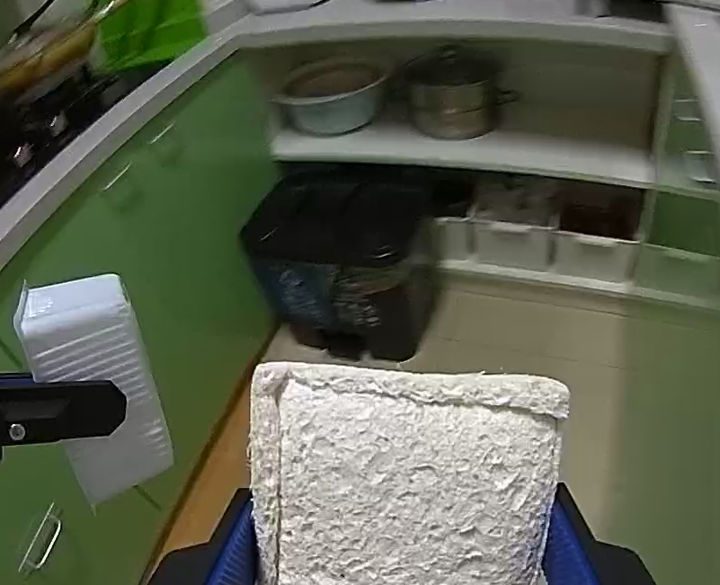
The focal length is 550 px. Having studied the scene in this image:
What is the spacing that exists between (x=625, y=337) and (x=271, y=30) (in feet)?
3.698

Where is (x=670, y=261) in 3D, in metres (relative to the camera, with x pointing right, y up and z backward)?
(0.463, 0.059, -0.741)

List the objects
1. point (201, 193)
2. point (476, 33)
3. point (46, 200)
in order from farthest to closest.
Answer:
point (201, 193) → point (476, 33) → point (46, 200)

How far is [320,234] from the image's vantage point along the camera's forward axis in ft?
3.983

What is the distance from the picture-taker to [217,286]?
4.091 feet

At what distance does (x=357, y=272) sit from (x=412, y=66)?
0.576 meters

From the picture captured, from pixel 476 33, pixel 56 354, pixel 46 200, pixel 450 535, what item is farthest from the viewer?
pixel 476 33

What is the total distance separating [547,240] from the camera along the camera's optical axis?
1.302m

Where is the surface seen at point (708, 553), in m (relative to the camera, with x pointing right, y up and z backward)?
(0.238, -0.173, -0.292)

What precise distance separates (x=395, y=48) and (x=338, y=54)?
188mm

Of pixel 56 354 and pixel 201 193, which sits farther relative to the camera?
pixel 201 193

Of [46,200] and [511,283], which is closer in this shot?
[46,200]

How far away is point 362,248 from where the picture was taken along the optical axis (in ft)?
3.788

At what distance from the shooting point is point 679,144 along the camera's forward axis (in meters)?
0.713

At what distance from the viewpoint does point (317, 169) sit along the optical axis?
141.3 centimetres

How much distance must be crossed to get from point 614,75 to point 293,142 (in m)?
0.836

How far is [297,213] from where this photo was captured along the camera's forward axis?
1.290 meters

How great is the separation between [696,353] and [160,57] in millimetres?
1232

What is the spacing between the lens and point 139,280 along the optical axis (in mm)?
1008

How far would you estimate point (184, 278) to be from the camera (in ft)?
3.722

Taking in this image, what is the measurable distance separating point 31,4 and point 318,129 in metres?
0.849

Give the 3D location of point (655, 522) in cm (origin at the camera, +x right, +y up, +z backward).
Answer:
(33.0, -25.0, -51.5)

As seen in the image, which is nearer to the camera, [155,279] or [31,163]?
[31,163]
